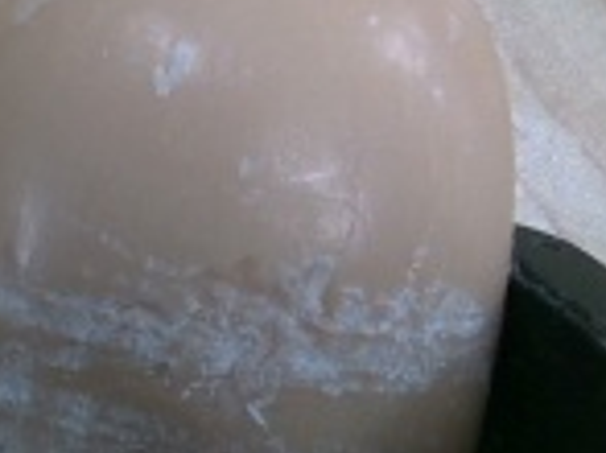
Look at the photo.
The spot at [154, 240] or the spot at [595, 212]: which one is nearer the camera? Answer: The spot at [154, 240].
How far off is the spot at [92, 253] from the spot at [331, 372] (centimetres)? No need to be exact. Answer: 2 centimeters.
Find the distance between the spot at [315, 109] and the camera. (Unit: centimetres) No need to be exact. Answer: 7 centimeters.
Tell me how far into the scene the spot at [51, 265] sits, measured from the camera. (Unit: centimetres) No need to be exact. Answer: 7 centimeters.
Where along the depth axis is the spot at [92, 253], counting from the camera (centimetres)? No need to be exact. Answer: 7 centimeters.
